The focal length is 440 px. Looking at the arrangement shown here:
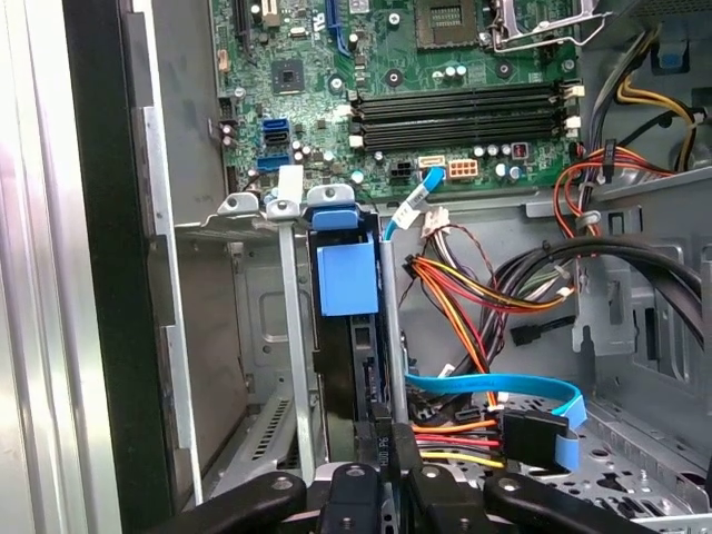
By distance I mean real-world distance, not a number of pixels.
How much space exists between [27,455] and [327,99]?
0.344 metres

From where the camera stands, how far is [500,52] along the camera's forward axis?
29.2cm

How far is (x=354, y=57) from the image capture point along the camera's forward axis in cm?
29.5

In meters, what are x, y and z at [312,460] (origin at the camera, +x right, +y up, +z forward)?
(-0.017, -0.073, 0.170)

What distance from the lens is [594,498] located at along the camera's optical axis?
188 millimetres

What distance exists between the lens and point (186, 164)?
0.239 meters

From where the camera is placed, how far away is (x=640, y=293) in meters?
0.257

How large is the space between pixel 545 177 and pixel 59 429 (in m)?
0.399

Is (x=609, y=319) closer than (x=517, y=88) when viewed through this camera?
Yes

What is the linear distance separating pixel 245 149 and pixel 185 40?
7.2 cm

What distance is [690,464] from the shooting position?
210 mm

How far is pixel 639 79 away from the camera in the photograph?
0.304 metres

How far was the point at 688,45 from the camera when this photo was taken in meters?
0.303

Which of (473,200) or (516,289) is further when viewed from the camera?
(473,200)

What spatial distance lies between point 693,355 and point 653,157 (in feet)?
0.519

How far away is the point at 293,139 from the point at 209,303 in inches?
4.82

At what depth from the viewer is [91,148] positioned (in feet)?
0.473

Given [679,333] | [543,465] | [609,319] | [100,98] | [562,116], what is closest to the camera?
[543,465]

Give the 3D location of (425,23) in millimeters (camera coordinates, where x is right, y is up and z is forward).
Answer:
(47, 167, 292)

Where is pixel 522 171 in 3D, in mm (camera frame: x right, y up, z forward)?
(112, 68, 296)

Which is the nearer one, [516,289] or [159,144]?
[159,144]

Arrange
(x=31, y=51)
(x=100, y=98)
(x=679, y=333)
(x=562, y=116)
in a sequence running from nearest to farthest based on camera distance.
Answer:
(x=100, y=98), (x=679, y=333), (x=562, y=116), (x=31, y=51)

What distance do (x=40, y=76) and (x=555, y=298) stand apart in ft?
1.259
